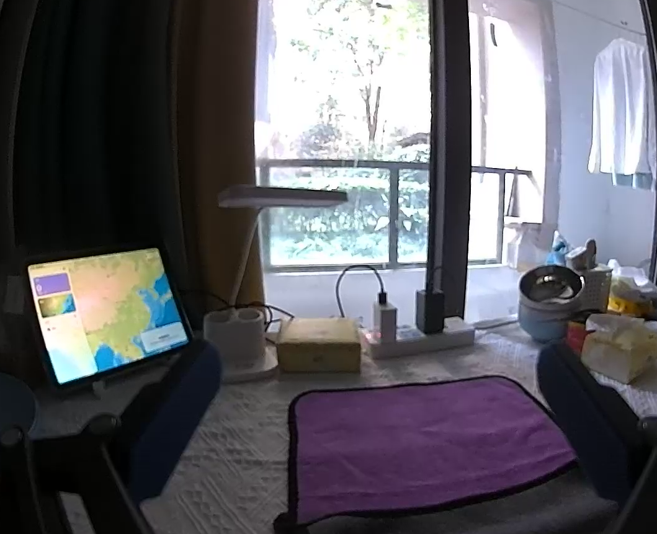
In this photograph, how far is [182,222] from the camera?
59.4 cm

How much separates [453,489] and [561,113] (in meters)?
0.954

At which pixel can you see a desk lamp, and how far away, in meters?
(249,333), 0.550 meters

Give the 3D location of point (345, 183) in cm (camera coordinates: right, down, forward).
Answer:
(3.3, -17.1, 76.5)

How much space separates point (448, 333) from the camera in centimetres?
60.9

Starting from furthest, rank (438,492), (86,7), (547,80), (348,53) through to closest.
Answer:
(547,80)
(348,53)
(86,7)
(438,492)

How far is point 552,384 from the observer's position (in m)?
0.090

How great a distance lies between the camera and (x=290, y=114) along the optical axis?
2.327 ft

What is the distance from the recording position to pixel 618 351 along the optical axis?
1.354 ft

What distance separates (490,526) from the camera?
0.230 meters

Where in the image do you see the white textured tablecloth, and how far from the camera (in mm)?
(230, 457), 346 mm

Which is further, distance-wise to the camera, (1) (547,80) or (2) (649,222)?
(2) (649,222)

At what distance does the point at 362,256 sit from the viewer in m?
0.807

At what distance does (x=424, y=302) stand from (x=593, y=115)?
0.808 m

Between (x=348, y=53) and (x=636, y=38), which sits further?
(x=636, y=38)

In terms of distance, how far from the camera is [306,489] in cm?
30.1

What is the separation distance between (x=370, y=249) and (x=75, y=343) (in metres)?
0.598

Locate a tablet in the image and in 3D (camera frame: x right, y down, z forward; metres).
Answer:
(106, 311), at (-0.318, 0.068, 0.473)

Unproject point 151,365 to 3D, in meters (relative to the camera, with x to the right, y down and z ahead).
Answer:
(-0.268, 0.150, 0.516)

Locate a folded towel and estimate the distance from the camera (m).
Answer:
(422, 442), 0.363 m

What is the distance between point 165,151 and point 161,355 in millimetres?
304

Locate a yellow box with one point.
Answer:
(319, 343)
